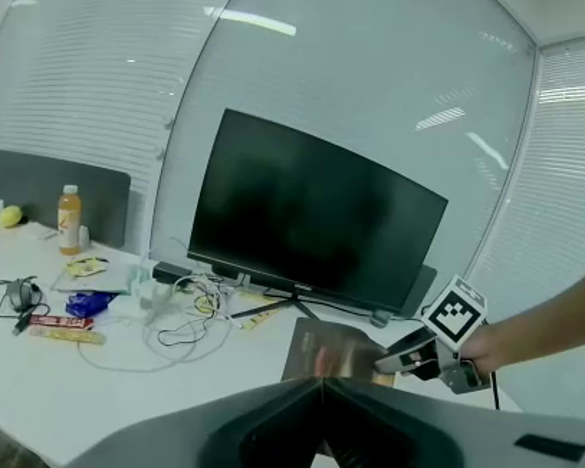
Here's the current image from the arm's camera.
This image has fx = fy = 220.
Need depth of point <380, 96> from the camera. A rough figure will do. The depth is 25 inches.
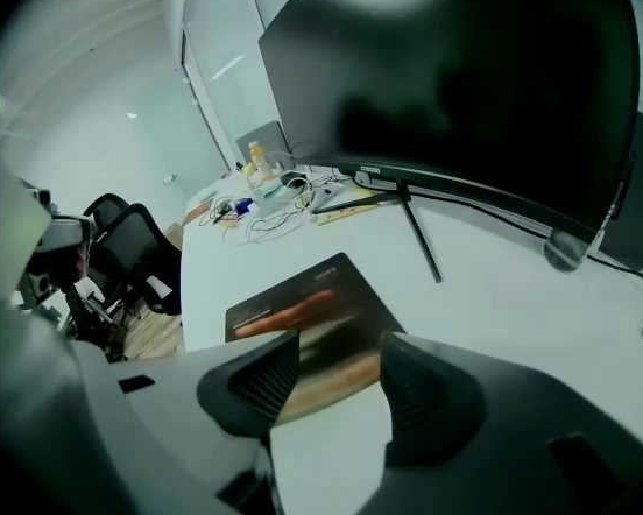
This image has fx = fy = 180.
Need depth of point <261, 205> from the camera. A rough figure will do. The depth is 20 inches.
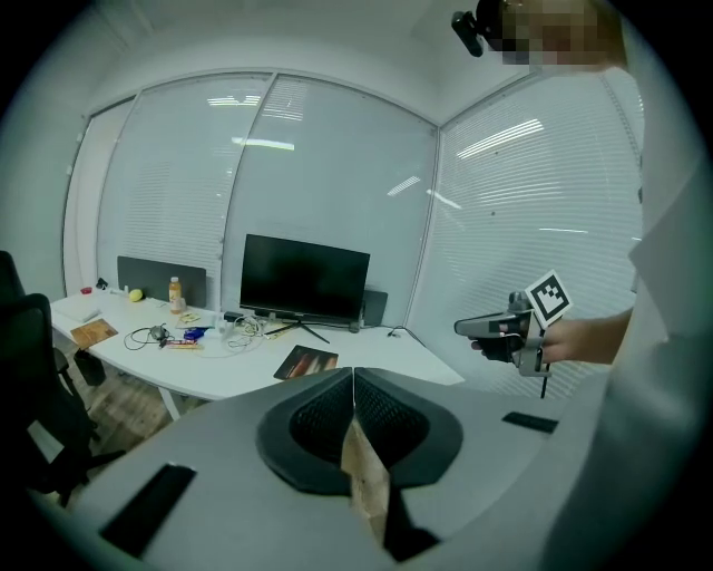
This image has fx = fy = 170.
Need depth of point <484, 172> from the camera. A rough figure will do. The depth is 27 inches.
